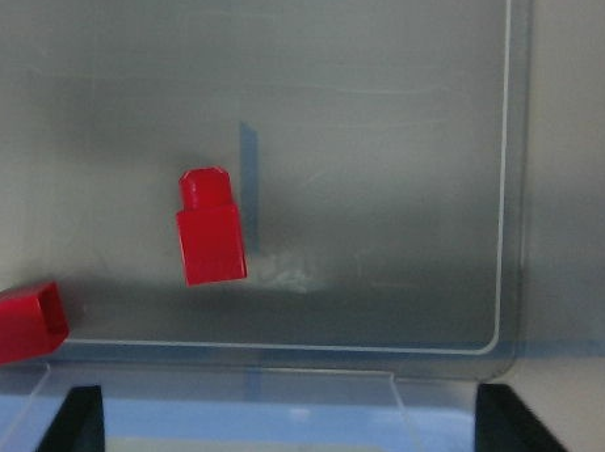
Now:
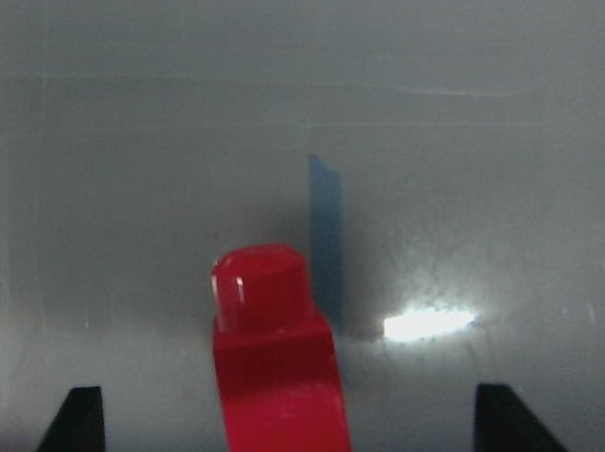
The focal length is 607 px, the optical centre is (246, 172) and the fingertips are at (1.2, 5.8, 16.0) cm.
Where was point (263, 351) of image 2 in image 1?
[202, 217]
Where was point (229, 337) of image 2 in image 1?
[185, 211]
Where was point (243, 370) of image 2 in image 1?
[191, 226]
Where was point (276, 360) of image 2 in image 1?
[208, 222]
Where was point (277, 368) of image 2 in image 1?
[209, 226]
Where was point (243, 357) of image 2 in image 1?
[191, 219]
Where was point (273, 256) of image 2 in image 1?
[211, 171]
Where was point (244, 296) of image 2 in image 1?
[195, 192]
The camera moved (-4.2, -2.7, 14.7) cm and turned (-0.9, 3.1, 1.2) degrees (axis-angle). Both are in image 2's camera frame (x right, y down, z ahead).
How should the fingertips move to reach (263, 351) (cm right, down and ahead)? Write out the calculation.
Same point in image 1: (202, 217)
Lens distortion: small
Corrected for the turn = (202, 217) rotated by (0.9, -3.1, -1.2) degrees = (170, 209)
Shift in y = 209 - 351 = -142 px
Pixels from centre = 209 - 172 = 37 px
Depth = (focal length * move down - pixels from centre * move ahead) / shift = (607 * (-2.7) - 37 * 14.7) / (-142) = (-1638.9 - 543.9) / (-142) = -2182.8 / (-142) = 15.4 cm
Right of the camera = (x - centre x) * depth / focal length = (263 - 246) * 15.4 / 607 = 0.4 cm
Down from the camera = (y - centre y) * depth / focal length = (351 - 172) * 15.4 / 607 = 4.5 cm
Offset = (right, down, depth) - fingertips = (0.4, 4.5, 15.4) - (1.2, 5.8, 16.0) = (-0.8, -1.3, -0.6) cm
Between the fingers? maybe
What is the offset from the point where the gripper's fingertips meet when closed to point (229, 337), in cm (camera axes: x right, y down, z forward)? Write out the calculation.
Same point in image 1: (185, 211)
Lens distortion: small
Corrected for the turn = (185, 211) rotated by (0.9, -3.1, -1.2) degrees = (152, 203)
Shift in y = 203 - 337 = -134 px
Pixels from centre = 203 - 172 = 31 px
Depth = (focal length * move down - pixels from centre * move ahead) / shift = (607 * (-2.7) - 31 * 14.7) / (-134) = (-1638.9 - 455.7) / (-134) = -2094.6 / (-134) = 15.6 cm
Right of the camera = (x - centre x) * depth / focal length = (229 - 246) * 15.6 / 607 = -0.4 cm
Down from the camera = (y - centre y) * depth / focal length = (337 - 172) * 15.6 / 607 = 4.2 cm
Offset = (right, down, depth) - fingertips = (-0.4, 4.2, 15.6) - (1.2, 5.8, 16.0) = (-1.6, -1.6, -0.4) cm
Between the fingers? maybe
